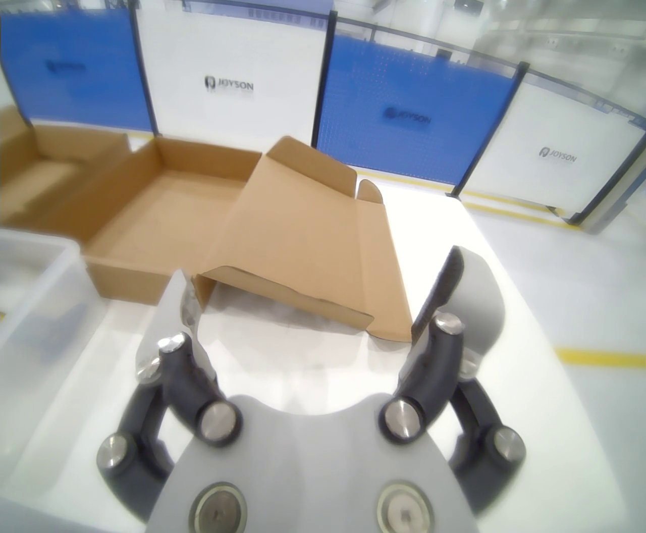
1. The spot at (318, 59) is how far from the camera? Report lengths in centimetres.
It's roughly 181.1 cm from the lens.
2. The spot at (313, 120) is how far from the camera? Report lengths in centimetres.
It's roughly 211.4 cm from the lens.
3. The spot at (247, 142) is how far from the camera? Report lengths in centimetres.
It's roughly 227.3 cm from the lens.
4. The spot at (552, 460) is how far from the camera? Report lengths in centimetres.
It's roughly 22.8 cm from the lens.
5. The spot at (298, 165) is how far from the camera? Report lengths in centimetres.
It's roughly 47.9 cm from the lens.
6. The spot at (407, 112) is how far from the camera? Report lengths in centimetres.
It's roughly 201.0 cm from the lens.
